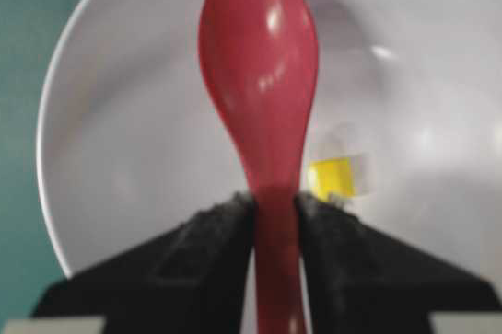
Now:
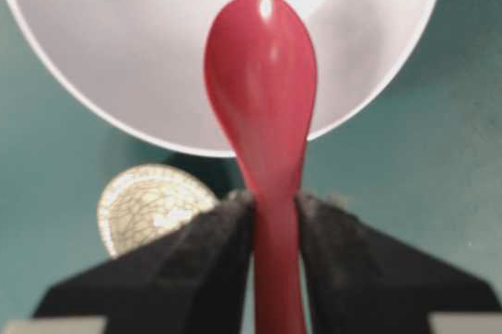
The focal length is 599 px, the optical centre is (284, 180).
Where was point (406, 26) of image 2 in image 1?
hidden
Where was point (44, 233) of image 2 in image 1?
out of view
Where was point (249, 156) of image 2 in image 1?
moved
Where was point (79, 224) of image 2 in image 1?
out of view
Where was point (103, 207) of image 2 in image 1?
out of view
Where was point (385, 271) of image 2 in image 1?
on the gripper
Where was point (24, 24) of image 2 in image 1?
[61, 241]
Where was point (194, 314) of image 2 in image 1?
on the gripper
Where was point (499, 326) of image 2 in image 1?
on the gripper
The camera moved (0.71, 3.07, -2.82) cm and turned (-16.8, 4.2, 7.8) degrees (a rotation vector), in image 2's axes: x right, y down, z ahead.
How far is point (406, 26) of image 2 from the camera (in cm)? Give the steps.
In image 1: hidden, so can't triangulate
Estimated depth ≈ 22.1 cm
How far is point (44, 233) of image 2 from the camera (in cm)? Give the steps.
In image 1: out of view, so can't triangulate
Estimated depth ≈ 33.6 cm
